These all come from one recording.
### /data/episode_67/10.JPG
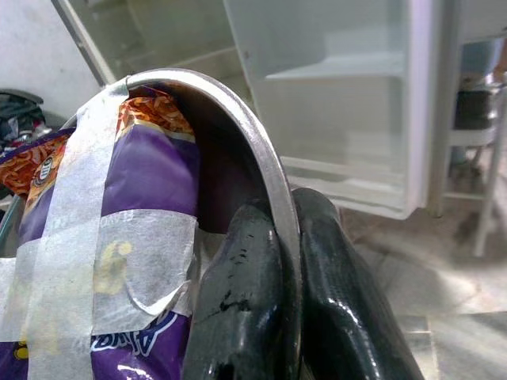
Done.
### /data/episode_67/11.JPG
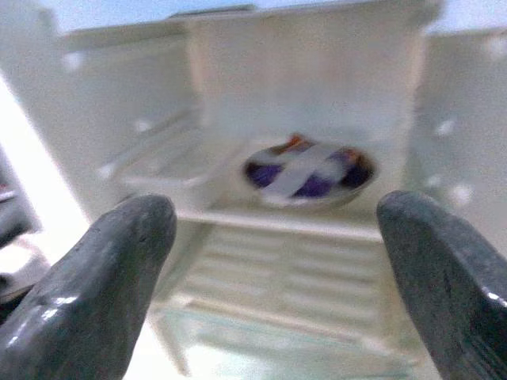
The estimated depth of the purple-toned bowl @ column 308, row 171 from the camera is 0.377 m.
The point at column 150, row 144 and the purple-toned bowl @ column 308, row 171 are 0.222 m apart.
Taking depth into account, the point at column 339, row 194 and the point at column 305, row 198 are 0.037 m apart.
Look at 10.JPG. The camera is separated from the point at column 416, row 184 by 0.651 m.
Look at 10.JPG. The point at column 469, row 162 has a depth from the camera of 0.850 m.
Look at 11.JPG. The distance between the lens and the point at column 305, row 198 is 0.335 m.
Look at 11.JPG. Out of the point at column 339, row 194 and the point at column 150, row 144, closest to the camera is the point at column 339, row 194.
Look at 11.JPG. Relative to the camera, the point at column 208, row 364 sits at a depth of 0.509 m.
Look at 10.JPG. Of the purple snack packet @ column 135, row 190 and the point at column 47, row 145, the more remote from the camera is the point at column 47, row 145.
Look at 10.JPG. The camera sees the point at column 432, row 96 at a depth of 0.559 m.
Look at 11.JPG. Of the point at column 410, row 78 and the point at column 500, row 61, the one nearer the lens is the point at column 500, row 61.
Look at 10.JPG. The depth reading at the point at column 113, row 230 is 0.102 m.
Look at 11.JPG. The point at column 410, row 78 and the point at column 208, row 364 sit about 0.529 m from each other.
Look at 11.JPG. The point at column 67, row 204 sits 0.332 m from the camera.
